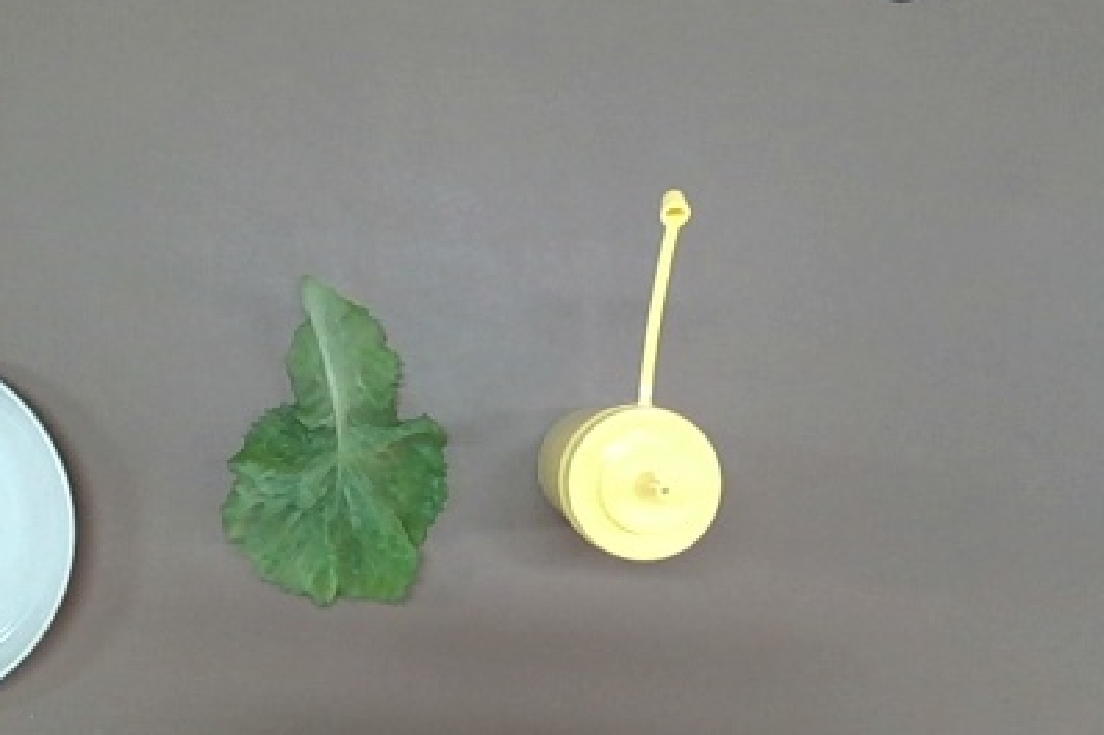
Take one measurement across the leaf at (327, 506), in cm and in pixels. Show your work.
Physical span: about 14.1 cm
Edges: (294, 591), (390, 351)
Span in the image = sqrt((390 - 294)^2 + (591 - 351)^2) = 258 px
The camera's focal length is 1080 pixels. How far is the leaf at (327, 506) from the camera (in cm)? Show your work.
Distance from the camera = focal length * physical span / span in the image = 1080 * 14.1 / 258 = 59.0 cm
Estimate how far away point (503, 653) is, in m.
0.60
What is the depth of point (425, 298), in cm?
59.1
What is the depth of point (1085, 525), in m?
0.59
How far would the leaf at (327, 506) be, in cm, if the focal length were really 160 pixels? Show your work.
Distance from the camera = focal length * physical span / span in the image = 160 * 14.1 / 258 = 8.7 cm
